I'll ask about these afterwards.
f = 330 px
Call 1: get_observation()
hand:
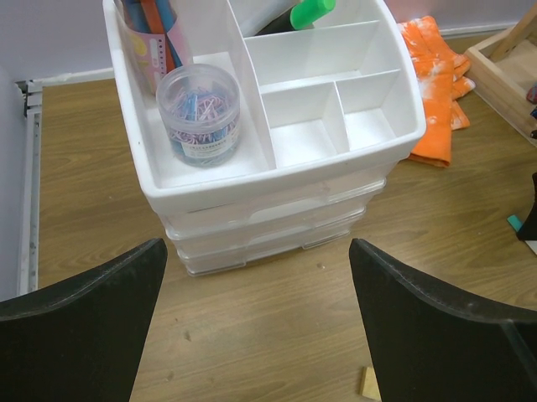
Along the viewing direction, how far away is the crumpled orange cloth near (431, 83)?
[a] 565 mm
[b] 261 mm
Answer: a
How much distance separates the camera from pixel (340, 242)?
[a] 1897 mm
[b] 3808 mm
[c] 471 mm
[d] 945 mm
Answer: c
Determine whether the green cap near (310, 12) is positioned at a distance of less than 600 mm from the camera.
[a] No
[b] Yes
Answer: b
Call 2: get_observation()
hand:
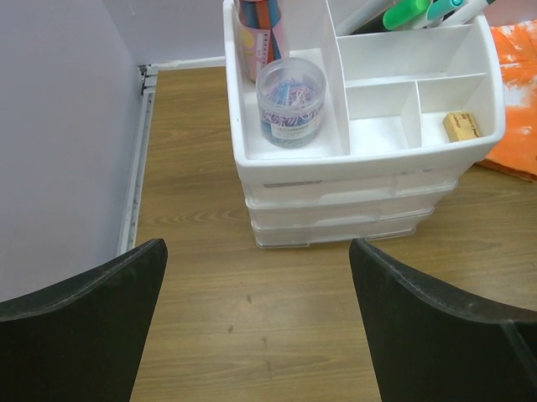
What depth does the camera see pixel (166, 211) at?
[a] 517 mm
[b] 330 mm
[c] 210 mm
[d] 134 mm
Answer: a
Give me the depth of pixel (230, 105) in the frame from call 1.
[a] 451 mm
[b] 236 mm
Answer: b
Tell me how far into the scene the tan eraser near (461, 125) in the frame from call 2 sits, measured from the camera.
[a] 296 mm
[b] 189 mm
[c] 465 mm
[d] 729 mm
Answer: a
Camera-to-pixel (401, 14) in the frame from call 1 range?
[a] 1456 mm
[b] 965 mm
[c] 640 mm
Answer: c
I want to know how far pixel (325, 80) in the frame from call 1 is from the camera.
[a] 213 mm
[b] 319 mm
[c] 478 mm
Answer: b
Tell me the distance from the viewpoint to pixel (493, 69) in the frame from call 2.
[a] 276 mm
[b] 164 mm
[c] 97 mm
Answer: a
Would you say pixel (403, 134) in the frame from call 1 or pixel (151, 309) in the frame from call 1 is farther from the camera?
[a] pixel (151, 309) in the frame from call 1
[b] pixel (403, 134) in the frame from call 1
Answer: b
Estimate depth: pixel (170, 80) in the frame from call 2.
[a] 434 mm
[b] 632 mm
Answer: b
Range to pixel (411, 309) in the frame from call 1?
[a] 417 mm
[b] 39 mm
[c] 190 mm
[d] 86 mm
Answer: d
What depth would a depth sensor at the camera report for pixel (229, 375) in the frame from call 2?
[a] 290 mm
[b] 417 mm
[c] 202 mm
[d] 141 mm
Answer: b
